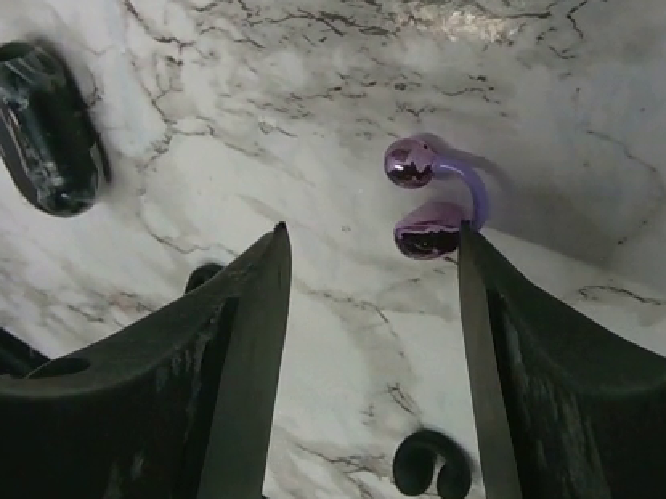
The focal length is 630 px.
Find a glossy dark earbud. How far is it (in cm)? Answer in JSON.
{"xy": [418, 454], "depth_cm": 21.1}
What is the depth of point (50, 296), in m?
0.34
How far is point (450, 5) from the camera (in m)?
0.14
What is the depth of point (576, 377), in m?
0.06
